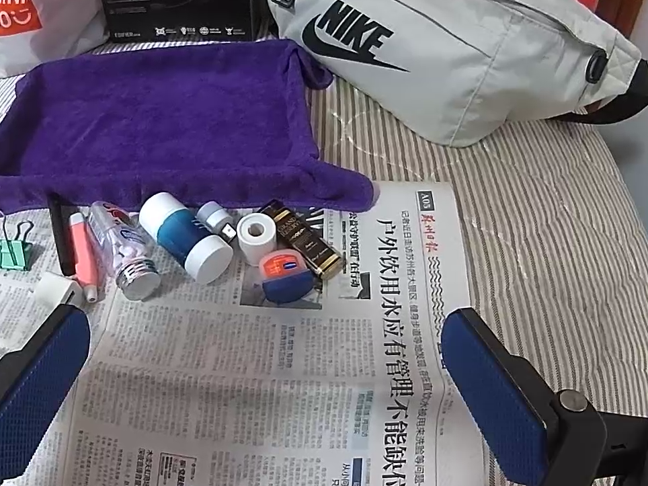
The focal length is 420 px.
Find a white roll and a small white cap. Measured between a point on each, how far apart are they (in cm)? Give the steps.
White roll: pixel (255, 229), depth ≈ 31.4 cm
Small white cap: pixel (210, 256), depth ≈ 28.9 cm
Difference across the image ≈ 3.6 cm
Depth difference = 31.4 - 28.9 = 2.5 cm
Distance = sqrt(difference across the image^2 + depth difference^2) = sqrt(3.6^2 + 2.5^2) = 4.4 cm
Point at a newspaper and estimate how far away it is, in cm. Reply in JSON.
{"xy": [236, 450], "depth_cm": 22.3}
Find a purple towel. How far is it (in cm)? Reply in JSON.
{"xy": [195, 123], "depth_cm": 42.4}
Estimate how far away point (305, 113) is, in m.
0.382
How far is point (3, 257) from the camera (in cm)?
31.6
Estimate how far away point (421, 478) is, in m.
0.205
